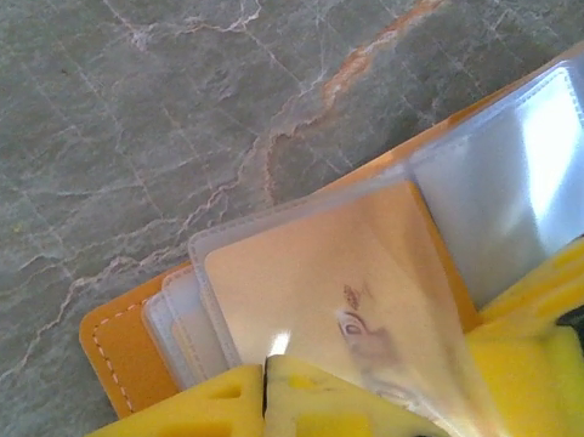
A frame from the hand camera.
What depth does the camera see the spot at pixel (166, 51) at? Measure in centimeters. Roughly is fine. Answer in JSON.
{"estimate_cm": 12}
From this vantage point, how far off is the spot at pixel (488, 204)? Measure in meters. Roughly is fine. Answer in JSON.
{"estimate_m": 0.12}
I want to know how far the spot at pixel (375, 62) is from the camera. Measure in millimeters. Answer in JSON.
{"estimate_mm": 131}
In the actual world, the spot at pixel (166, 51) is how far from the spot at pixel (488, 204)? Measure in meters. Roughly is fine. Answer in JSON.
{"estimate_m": 0.09}
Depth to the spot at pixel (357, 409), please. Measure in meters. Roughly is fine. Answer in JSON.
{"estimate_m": 0.07}
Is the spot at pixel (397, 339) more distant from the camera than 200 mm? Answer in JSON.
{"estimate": false}
